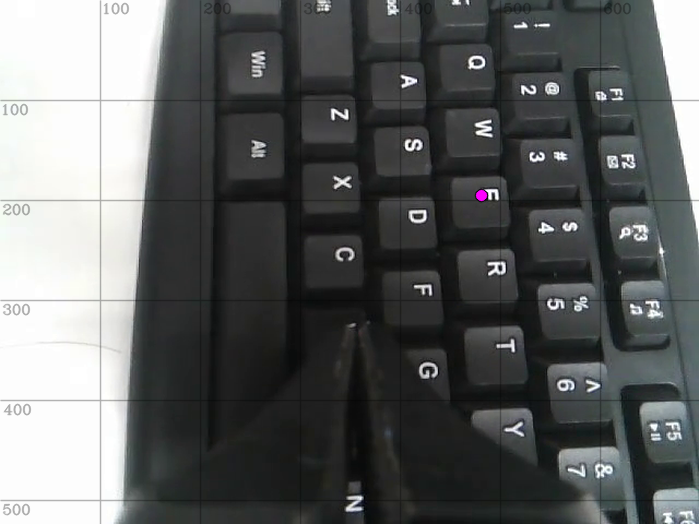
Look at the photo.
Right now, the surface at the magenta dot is 5.7 centimetres from the gripper tips.
